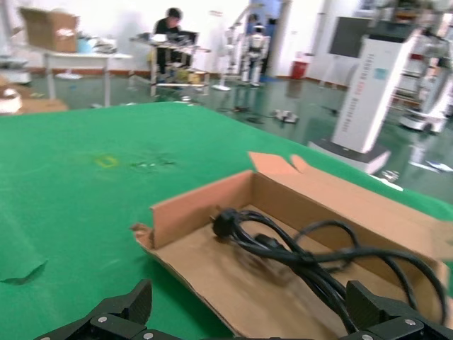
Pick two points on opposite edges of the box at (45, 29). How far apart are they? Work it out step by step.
Actual size ~ 48.0 cm
Edge pixels: (26, 27), (76, 34)
Apparent size = sqrt((76 - 26)**2 + (34 - 27)**2) = 50 px
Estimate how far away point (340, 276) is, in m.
0.315
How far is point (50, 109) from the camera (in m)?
1.744
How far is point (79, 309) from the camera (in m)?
0.230
